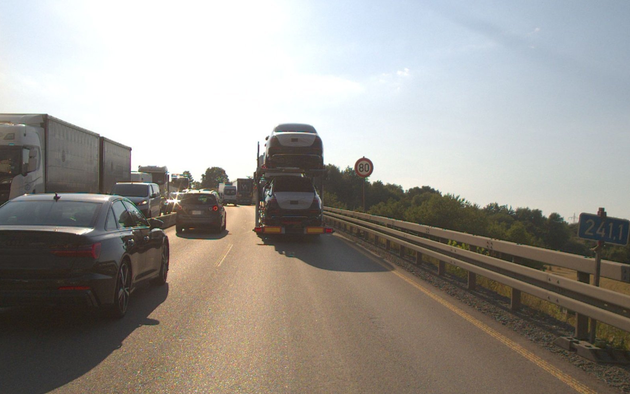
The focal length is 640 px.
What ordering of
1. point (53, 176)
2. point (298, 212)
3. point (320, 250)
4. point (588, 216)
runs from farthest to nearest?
point (53, 176)
point (298, 212)
point (320, 250)
point (588, 216)

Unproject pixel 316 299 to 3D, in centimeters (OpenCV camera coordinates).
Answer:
(2, 144, 950)

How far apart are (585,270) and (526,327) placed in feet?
3.41

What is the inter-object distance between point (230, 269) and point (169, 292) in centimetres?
316

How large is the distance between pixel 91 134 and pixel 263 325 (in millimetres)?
23198

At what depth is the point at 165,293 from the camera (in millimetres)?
9711

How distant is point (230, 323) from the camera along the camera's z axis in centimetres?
765

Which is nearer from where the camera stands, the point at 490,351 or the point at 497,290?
the point at 490,351

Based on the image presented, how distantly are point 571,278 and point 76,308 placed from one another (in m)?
5.11

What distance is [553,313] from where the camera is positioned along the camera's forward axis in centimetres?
916

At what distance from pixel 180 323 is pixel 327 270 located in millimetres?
5900

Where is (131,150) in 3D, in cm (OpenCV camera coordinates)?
(-1109, -265, 3849)

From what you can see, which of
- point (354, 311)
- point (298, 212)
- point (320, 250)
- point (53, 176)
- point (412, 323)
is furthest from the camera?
point (53, 176)

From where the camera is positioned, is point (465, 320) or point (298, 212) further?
point (298, 212)

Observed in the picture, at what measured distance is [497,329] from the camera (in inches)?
298

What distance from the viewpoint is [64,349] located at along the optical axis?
6.20 metres

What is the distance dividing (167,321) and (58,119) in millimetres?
18382

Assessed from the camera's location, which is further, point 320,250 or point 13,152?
point 13,152

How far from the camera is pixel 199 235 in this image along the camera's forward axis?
23.1m

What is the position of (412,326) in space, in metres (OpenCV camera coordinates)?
(1.15, 1.45, 7.61)

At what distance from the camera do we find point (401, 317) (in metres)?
8.24

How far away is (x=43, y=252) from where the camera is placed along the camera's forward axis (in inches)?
241

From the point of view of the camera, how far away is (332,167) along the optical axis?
21366 mm
